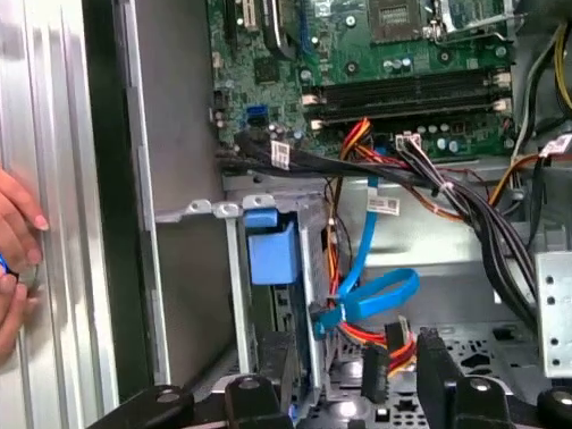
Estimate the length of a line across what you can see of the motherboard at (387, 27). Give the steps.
True span ~ 24.2 cm
Endpoints: (210, 27), (505, 27)
Apparent span = 505 - 210 = 295 px
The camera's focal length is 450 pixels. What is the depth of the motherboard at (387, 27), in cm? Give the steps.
Depth = focal length * true span / apparent span = 450 * 24.2 / 295 = 36.9 cm
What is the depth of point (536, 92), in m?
0.347
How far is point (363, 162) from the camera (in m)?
0.317
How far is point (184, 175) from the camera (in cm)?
32.4
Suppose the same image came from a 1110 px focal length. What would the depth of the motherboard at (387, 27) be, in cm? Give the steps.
Depth = focal length * true span / apparent span = 1110 * 24.2 / 295 = 91.1 cm
